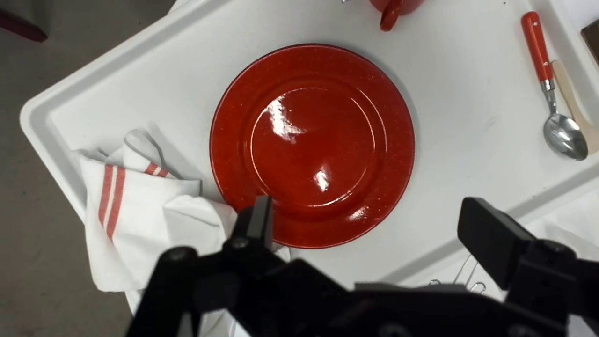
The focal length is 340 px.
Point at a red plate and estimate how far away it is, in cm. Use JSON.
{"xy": [312, 131], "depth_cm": 44.3}
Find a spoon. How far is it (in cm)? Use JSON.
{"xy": [562, 132], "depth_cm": 42.2}
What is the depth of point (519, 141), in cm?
44.2
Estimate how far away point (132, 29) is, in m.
1.15
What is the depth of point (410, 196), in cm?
45.5
